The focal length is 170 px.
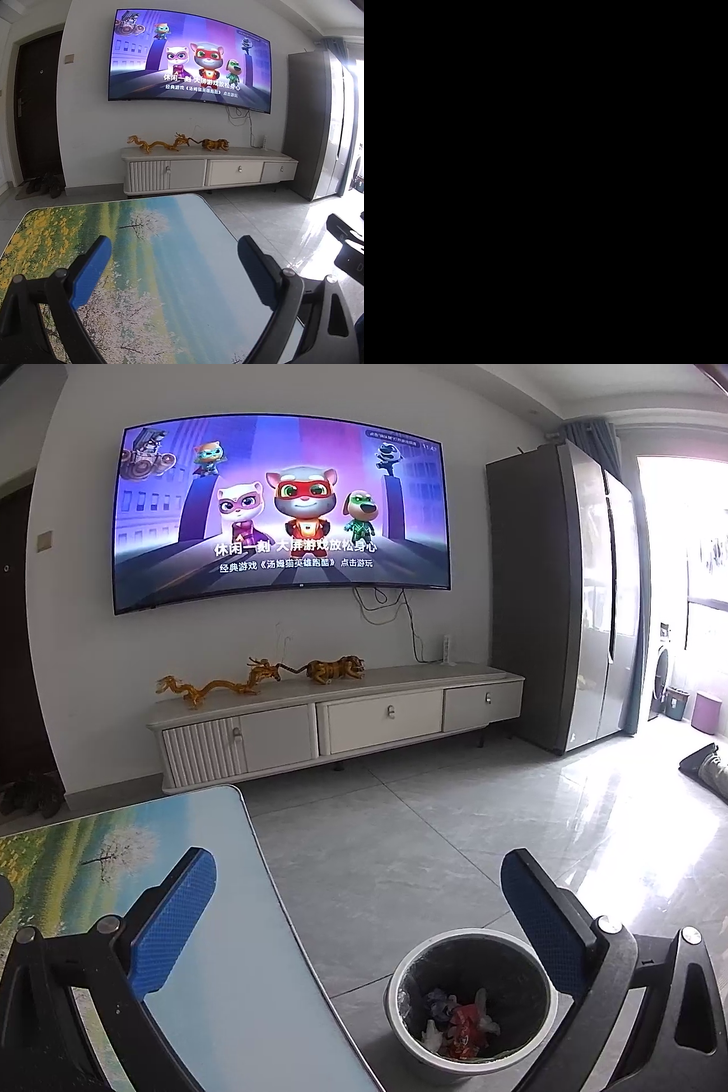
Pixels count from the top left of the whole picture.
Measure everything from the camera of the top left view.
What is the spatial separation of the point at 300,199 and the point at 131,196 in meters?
1.76

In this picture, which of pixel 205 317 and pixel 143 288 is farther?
pixel 143 288

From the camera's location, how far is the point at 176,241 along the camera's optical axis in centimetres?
35.7

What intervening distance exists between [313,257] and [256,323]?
1.05 m

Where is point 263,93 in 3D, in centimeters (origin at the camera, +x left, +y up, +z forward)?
(-82.7, 89.6, 143.3)

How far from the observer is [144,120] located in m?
1.31

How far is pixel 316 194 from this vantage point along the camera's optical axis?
4.952 ft

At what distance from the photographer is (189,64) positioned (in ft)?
3.82

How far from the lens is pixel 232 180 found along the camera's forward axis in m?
1.48

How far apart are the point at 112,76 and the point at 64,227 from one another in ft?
3.83

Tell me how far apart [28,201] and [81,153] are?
79.7 cm

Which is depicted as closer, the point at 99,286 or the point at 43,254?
the point at 99,286

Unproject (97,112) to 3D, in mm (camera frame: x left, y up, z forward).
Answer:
(669, 564, 1181)

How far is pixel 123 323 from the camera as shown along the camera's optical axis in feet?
0.57

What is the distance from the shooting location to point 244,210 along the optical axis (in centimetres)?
135.3

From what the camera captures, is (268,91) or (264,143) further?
(264,143)

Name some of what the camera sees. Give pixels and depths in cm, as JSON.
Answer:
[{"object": "tabletop", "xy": [149, 252], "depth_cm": 31.9}]

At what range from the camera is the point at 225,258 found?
0.32 m
